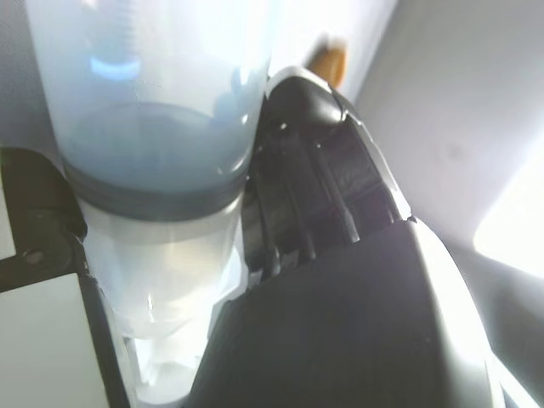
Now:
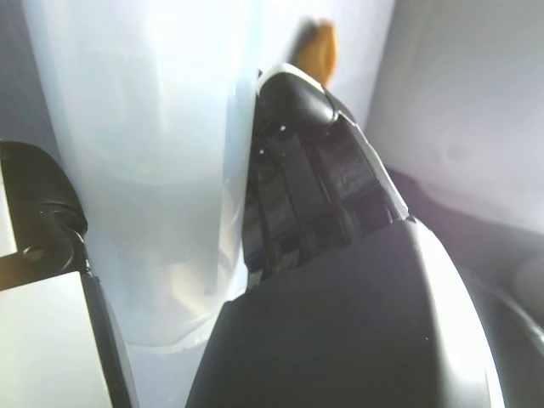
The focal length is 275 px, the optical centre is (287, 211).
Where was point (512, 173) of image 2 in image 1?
[449, 188]
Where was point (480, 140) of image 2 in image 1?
[428, 157]
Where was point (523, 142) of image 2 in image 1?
[461, 163]
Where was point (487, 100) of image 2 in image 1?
[438, 123]
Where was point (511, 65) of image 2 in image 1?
[461, 96]
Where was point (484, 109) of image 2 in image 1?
[435, 130]
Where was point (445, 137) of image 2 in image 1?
[400, 150]
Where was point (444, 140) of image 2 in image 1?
[399, 153]
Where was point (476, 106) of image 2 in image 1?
[428, 127]
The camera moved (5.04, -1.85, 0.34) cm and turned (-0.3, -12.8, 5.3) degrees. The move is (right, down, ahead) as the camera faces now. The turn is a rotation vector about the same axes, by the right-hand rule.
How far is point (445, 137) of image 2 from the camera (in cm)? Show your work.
Match in image 1: (400, 150)
Lens distortion: small
With the camera's turn undone = (400, 150) rotated by (0.3, 12.8, -5.3) degrees = (473, 126)
Shift in x = 473 - 445 = 28 px
Pixels from centre = 473 - 287 = 186 px
Depth = (focal length × move right - pixels from centre × move ahead) / shift = (275 × 5.04 - 186 × 0.34) / 28 = (1386 - 63.24) / 28 = 1322.76 / 28 = 47.2 cm
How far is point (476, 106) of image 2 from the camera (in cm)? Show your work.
Match in image 1: (428, 127)
Lens distortion: small
With the camera's turn undone = (428, 127) rotated by (0.3, 12.8, -5.3) degrees = (507, 94)
Shift in x = 507 - 476 = 31 px
Pixels from centre = 507 - 287 = 220 px
Depth = (focal length × move right - pixels from centre × move ahead) / shift = (275 × 5.04 - 220 × 0.34) / 31 = (1386 - 74.8) / 31 = 1311.2 / 31 = 42.3 cm
